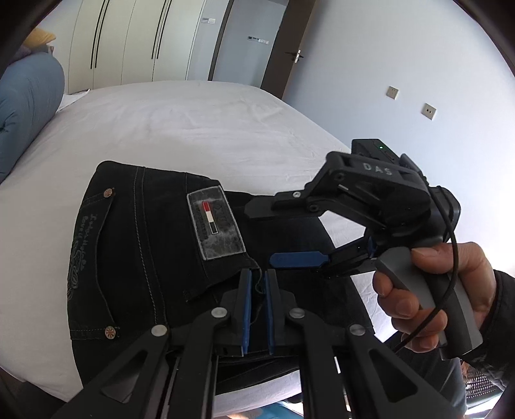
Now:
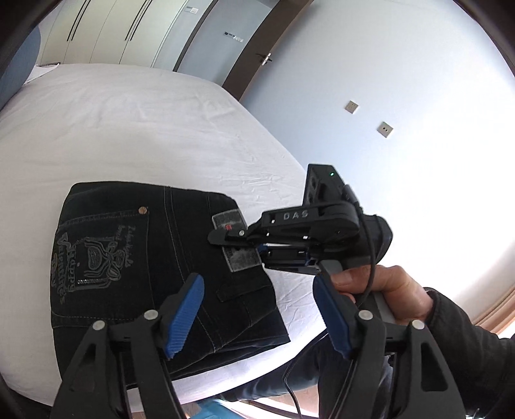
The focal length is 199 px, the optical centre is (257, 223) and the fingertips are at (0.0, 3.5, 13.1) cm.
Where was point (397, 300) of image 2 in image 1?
[475, 282]
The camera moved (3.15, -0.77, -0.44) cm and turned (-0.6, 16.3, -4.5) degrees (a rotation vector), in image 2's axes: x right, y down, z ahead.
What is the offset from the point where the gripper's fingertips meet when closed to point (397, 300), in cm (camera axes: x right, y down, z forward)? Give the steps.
Match in image 1: (475, 282)
Lens distortion: too large to triangulate
Depth ≈ 11.7 cm
Right of the camera ≈ 10.9 cm
Down from the camera ≈ 6.0 cm
Offset = (right, down, depth) - fingertips = (10.9, 6.0, 11.7) - (0.0, 3.5, 13.1) = (10.9, 2.5, -1.4) cm
Would closing now pinch that exact spot? no
